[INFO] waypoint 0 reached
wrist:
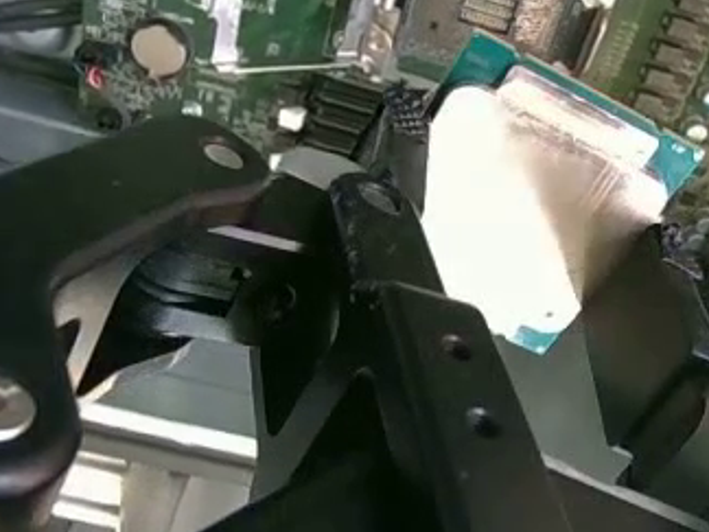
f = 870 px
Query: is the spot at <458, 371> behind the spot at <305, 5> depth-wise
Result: no
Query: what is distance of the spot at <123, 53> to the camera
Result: Its depth is about 34.2 centimeters.
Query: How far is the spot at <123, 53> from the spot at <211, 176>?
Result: I'd say 26.0 centimeters.
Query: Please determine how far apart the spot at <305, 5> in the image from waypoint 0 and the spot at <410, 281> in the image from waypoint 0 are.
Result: About 24.5 centimeters.
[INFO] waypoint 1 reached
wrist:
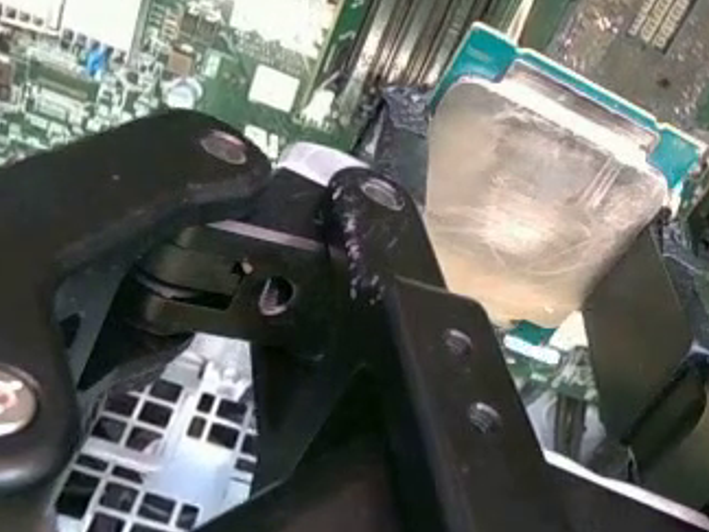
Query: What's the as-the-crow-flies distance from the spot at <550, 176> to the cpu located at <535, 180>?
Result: 0.3 centimeters
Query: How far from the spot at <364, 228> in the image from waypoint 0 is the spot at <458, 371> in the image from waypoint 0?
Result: It comes to 3.0 centimeters.
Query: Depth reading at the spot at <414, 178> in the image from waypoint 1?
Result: 12.5 centimeters, roughly.
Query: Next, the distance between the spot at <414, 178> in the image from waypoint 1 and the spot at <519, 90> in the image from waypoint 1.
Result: roughly 2.4 centimeters
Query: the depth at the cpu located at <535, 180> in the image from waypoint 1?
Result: About 14.1 centimeters.
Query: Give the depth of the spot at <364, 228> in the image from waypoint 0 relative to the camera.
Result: Approximately 10.7 centimeters.
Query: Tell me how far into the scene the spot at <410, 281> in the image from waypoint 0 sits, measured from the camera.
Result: Looks like 9.8 centimeters.
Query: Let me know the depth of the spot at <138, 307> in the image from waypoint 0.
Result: Around 10.6 centimeters.
